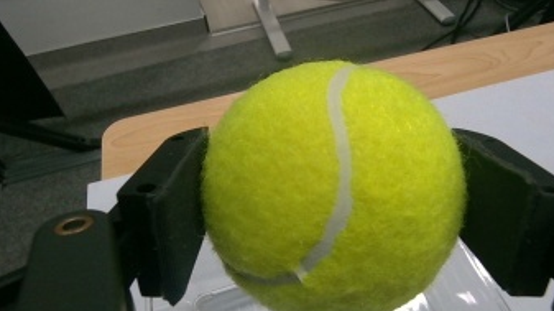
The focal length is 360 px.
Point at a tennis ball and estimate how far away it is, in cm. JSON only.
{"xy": [332, 181], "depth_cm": 7.7}
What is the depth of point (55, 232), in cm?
7.1
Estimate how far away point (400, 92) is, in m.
0.088
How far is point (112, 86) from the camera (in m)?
1.400
